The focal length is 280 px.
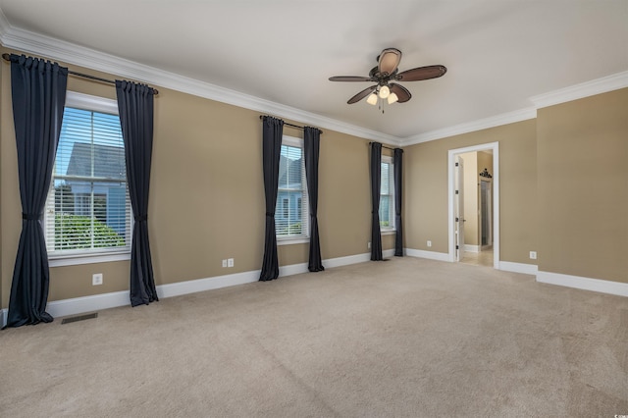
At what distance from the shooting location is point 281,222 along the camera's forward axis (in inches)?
195

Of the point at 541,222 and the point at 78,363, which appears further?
the point at 541,222

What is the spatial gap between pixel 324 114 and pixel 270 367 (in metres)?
4.36

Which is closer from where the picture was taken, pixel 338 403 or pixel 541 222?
pixel 338 403

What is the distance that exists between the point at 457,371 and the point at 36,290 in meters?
3.96

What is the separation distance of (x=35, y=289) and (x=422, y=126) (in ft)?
21.4

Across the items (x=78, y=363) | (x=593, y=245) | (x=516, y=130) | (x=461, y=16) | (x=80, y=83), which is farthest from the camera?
(x=516, y=130)

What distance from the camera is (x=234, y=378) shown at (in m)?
1.93

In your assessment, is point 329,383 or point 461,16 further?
point 461,16

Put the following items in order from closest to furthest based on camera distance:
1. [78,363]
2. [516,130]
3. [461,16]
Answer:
[78,363] < [461,16] < [516,130]

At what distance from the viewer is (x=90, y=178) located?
3.22m

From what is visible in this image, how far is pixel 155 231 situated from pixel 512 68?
5.03 metres

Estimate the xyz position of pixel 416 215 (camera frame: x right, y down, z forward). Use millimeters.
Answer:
(2498, 155, 6715)

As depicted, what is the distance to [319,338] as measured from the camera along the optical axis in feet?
8.29

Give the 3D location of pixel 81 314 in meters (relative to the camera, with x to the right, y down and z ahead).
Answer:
(-2.58, 1.17, 3.06)

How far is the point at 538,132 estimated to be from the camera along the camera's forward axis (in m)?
4.54

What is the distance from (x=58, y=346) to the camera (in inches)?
93.1

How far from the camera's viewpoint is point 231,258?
422 cm

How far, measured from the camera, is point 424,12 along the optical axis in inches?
97.5

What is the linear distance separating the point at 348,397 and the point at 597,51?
447cm

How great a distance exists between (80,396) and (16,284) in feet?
5.97

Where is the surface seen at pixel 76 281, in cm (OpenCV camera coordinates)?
(-267, 81, 309)

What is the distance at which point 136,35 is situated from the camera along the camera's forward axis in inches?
114
